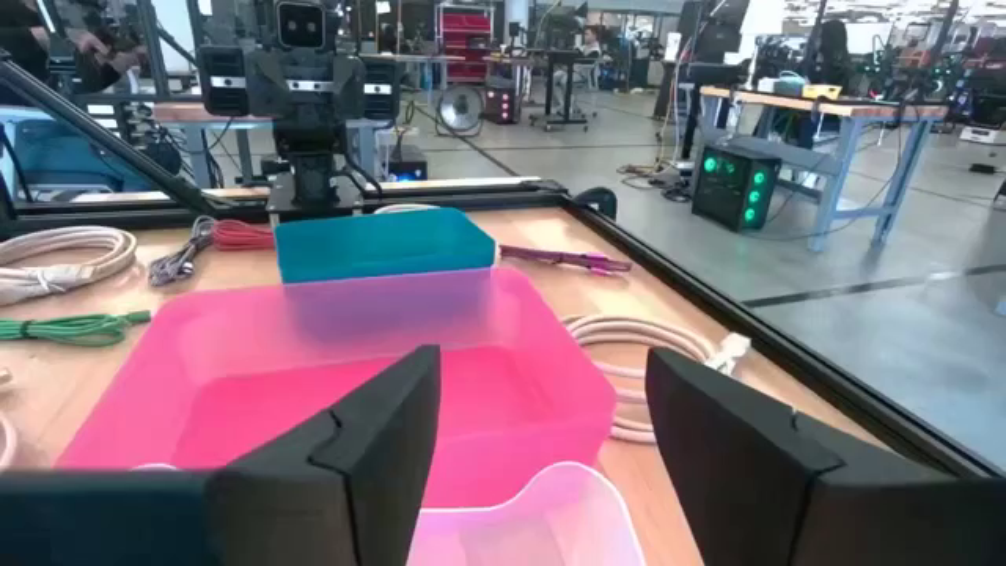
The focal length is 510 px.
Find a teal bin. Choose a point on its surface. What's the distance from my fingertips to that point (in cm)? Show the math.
Where the fingertips would meet: pixel (550, 367), depth: about 10.9 cm
Teal bin: pixel (425, 241), depth: about 54.9 cm
Forward = object depth - fingertip depth = 54.9 - 10.9 = 44.0 cm
Right of the fingertips: about -9.2 cm
Down from the fingertips: about -6.0 cm
Total distance = sqrt(forward^2 + right^2 + down^2) = sqrt(44.0^2 + (-9.2)^2 + (-6.0)^2) = 45.4 cm
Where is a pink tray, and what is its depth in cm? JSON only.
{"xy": [560, 525], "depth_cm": 26.9}
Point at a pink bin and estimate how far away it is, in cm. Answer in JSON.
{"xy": [249, 356], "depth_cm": 38.2}
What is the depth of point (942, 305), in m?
2.47
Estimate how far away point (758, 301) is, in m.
2.46
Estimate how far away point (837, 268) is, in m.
2.86
